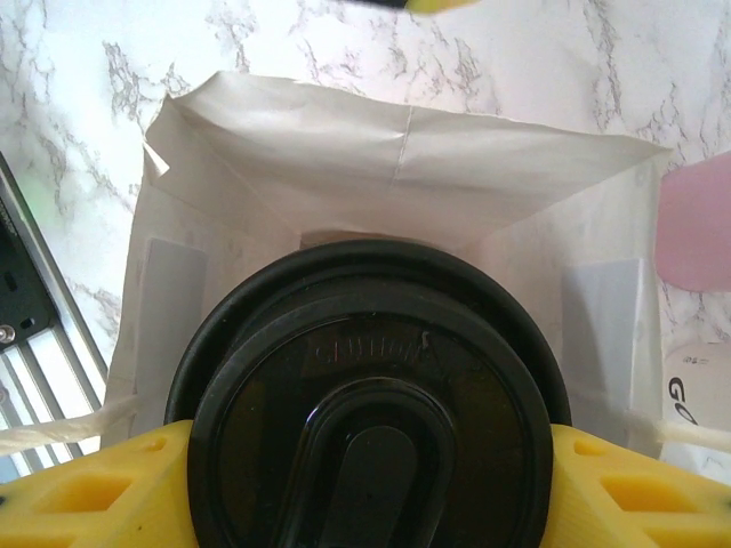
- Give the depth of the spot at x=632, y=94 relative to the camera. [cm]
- Close to 37 cm.
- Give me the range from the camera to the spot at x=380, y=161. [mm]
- It's 125 mm away.
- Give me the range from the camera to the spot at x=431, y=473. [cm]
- Close to 8 cm.
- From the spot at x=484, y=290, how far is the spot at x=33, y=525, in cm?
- About 8 cm.
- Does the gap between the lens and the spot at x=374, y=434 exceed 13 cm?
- No.
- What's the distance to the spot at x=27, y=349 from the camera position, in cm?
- Depth: 35 cm.
